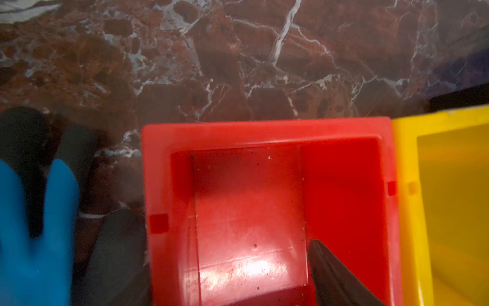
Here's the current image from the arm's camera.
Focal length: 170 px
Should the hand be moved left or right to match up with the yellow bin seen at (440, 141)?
right

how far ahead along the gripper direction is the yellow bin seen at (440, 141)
1.4 in more.

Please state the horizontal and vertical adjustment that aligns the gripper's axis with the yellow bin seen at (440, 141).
It's 4.8 in to the right and 1.8 in up in the gripper's frame.

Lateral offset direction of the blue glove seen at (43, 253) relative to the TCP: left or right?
Pretty sure it's left.

